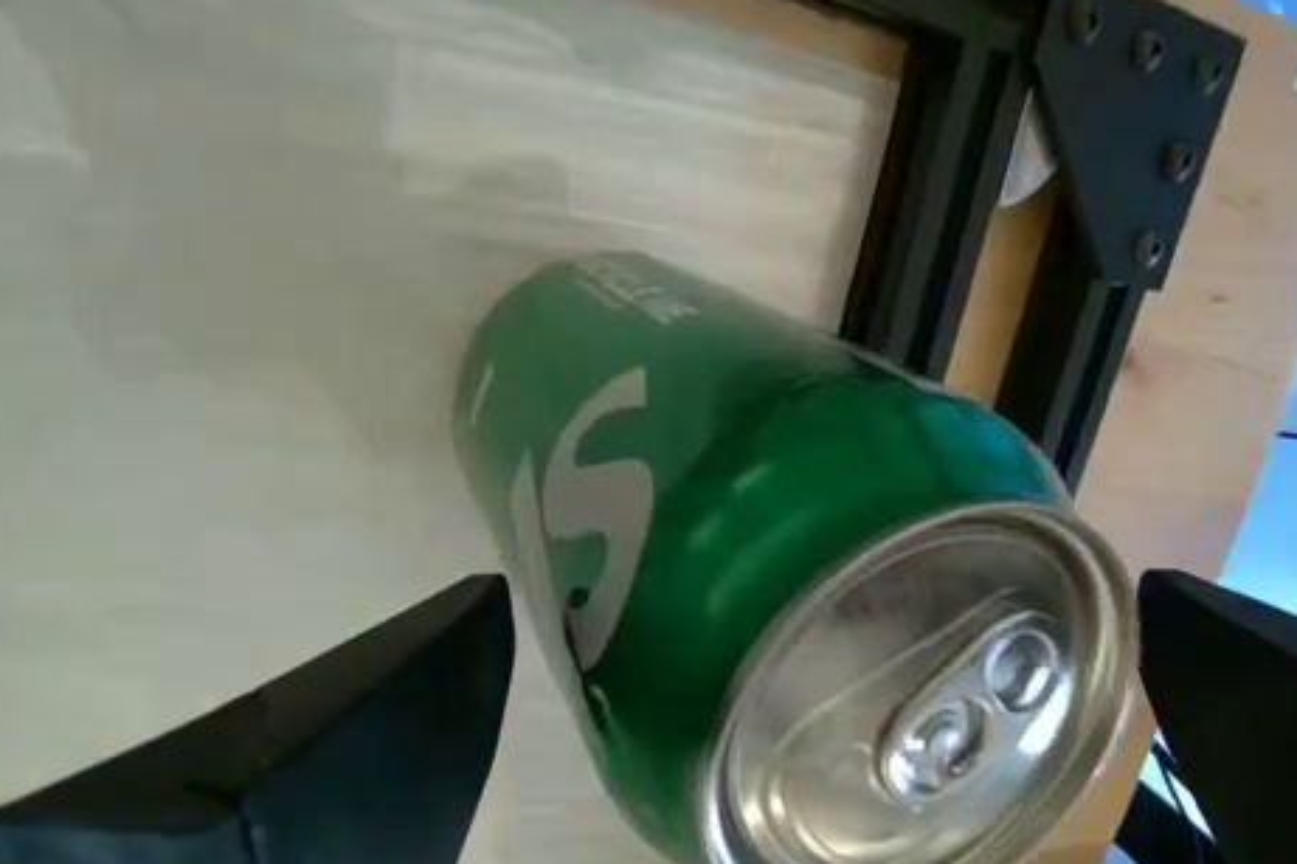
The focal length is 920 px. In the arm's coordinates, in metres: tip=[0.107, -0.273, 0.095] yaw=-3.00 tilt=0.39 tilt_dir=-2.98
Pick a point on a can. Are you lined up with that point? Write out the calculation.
Can: pixel (822, 586)
Going straight down, the gripper lands at: (834, 633)
Gap right in the image ~ -0.011 m
Gap up in the image ~ 0.017 m
Image right, in the arm's axes = (cos(yaw), sin(yaw)) = (cos(-3.00), sin(-3.00)) = (-0.990, -0.141)
Image up, in the arm's axes = (-sin(yaw), cos(yaw)) = (0.141, -0.990)
Move = gap right * image right + gap up * image up = -0.011 * (-0.990, -0.141) + 0.017 * (0.141, -0.990) = (0.013, -0.015) m
New position = tip + move = (0.107, -0.273) + (0.013, -0.015) = (0.120, -0.288) m
Distance to move = sqrt(0.013**2 + (-0.015)**2) = 0.01985 m
Lined up (within 0.02 m)? 0.01985 < 0.02, so yes
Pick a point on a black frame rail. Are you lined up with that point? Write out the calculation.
Black frame rail: pixel (1056, 35)
Going straight down, the gripper lands at: (834, 633)
Gap right in the image ~ 0.094 m
Gap up in the image ~ 0.078 m
Image right, in the arm's axes = (cos(yaw), sin(yaw)) = (cos(-3.00), sin(-3.00)) = (-0.990, -0.141)
Image up, in the arm's axes = (-sin(yaw), cos(yaw)) = (0.141, -0.990)
Move = gap right * image right + gap up * image up = 0.094 * (-0.990, -0.141) + 0.078 * (0.141, -0.990) = (-0.082, -0.090) m
New position = tip + move = (0.107, -0.273) + (-0.082, -0.090) = (0.025, -0.363) m
Distance to move = sqrt((-0.082)**2 + (-0.090)**2) = 0.122 m
Lined up (within 0.02 m)? 0.122 >= 0.02, so no
